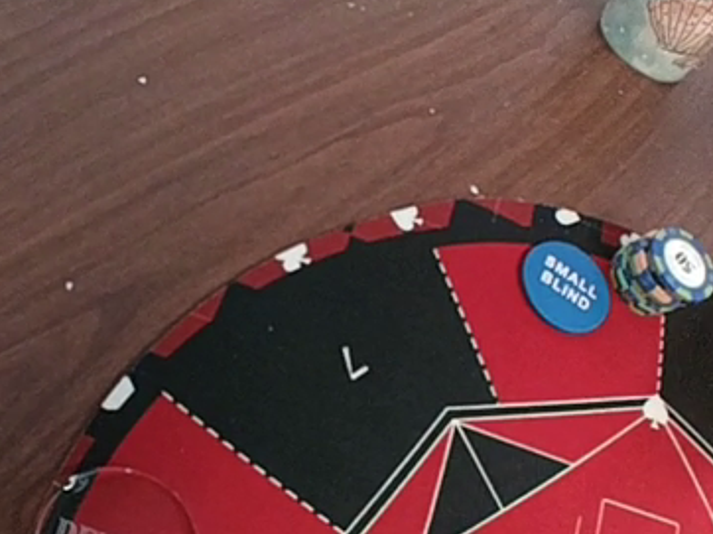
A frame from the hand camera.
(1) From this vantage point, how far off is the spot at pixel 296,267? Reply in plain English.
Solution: From the look of it, the spot at pixel 296,267 is 28.6 centimeters from the camera.
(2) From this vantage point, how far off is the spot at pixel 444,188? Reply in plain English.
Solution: From the look of it, the spot at pixel 444,188 is 33.1 centimeters from the camera.
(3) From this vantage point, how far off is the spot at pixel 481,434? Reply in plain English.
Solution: From the look of it, the spot at pixel 481,434 is 26.8 centimeters from the camera.
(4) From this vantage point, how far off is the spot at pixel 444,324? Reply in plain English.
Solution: From the look of it, the spot at pixel 444,324 is 28.9 centimeters from the camera.
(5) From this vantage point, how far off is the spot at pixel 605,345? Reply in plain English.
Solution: From the look of it, the spot at pixel 605,345 is 30.4 centimeters from the camera.
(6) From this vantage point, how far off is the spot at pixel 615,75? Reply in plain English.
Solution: From the look of it, the spot at pixel 615,75 is 41.9 centimeters from the camera.
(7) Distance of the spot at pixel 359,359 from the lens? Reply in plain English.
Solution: Along the camera's viewing axis, the spot at pixel 359,359 is 27.2 centimeters out.
